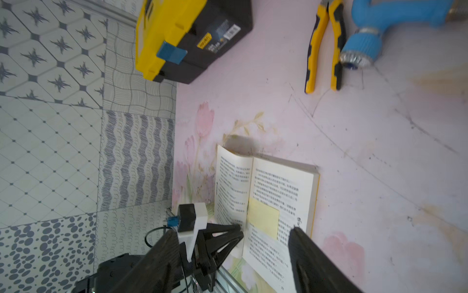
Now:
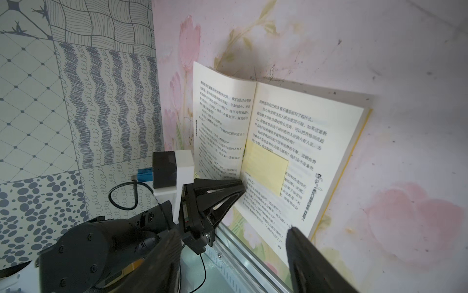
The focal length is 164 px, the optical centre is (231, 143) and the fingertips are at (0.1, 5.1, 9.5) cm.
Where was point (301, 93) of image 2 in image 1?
[280, 164]
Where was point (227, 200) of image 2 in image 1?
[228, 244]
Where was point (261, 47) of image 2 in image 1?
[255, 136]
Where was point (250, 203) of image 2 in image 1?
[255, 251]
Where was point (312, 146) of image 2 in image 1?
[292, 198]
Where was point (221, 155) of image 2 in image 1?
[231, 208]
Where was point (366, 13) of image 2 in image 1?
[308, 134]
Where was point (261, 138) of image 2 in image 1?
[259, 195]
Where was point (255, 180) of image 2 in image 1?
[258, 229]
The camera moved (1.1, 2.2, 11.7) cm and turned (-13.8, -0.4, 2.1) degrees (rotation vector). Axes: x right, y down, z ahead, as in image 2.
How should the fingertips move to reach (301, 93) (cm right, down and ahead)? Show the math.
Match in image 1: (280, 164)
Lens distortion: small, but non-square pixels can throw off triangulation
Estimated depth: about 18.7 cm
Right of the camera: about 8.0 cm
Down from the camera: about -5.3 cm
From the fingertips = (right, down, depth) - fingertips = (8.0, -5.3, 18.7) - (0.1, 5.1, 9.5) = (7.9, -10.4, 9.2) cm
Between the fingers? no
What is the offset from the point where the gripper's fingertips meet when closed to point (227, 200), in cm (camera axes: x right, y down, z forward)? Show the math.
Match in image 1: (228, 244)
Lens distortion: small
Corrected for the turn = (228, 244) rotated by (13.8, 0.4, -2.1) degrees = (232, 196)
Parallax in x = 232 - 227 = 5 px, too small to triangulate
Estimated depth: about 27.2 cm
Right of the camera: about -0.8 cm
Down from the camera: about 8.8 cm
From the fingertips = (right, down, depth) - fingertips = (-0.8, 8.8, 27.2) - (0.1, 5.1, 9.5) = (-0.9, 3.7, 17.7) cm
Between the fingers? no
